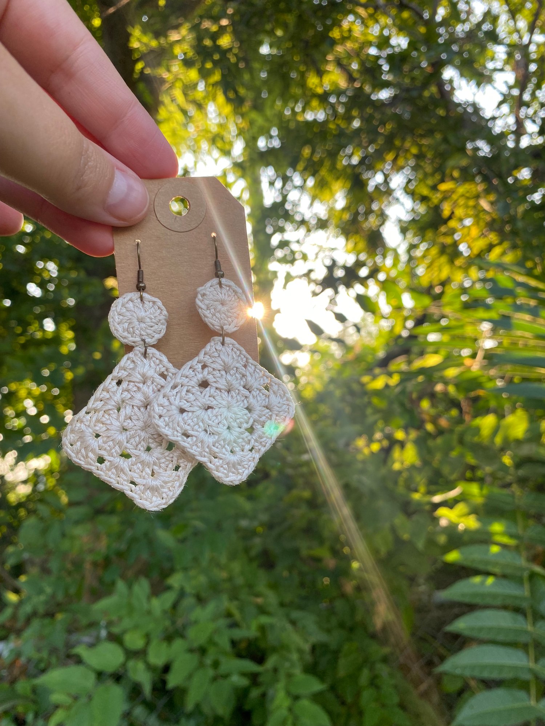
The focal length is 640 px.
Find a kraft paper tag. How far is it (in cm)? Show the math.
Pixel: (187, 259)
Endpoints: (180, 179), (194, 355)
Span in the image = √((194 − 180)² + (355 − 179)²) = 177 px
Physical span ≈ 5.5 cm
Distance from the camera = focal length × physical span ÷ span in the image = 640 × 5.5 ÷ 177 = 19.9 cm
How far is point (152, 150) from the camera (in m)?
0.201
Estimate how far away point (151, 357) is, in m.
0.192
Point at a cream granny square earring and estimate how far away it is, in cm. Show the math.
Pixel: (128, 410)
Endpoints: (130, 497), (138, 240)
Span in the image = √((138 − 130)² + (497 − 240)²) = 257 px
Physical span ≈ 7.6 cm
Distance from the camera = focal length × physical span ÷ span in the image = 640 × 7.6 ÷ 257 = 18.9 cm
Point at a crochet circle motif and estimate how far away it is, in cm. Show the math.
Pixel: (137, 319)
Endpoints: (109, 314), (165, 324)
Span in the image = √((165 − 109)² + (324 − 314)²) = 57 px
Physical span ≈ 1.7 cm
Distance from the camera = focal length × physical span ÷ span in the image = 640 × 1.7 ÷ 57 = 19.1 cm
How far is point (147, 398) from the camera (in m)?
0.191
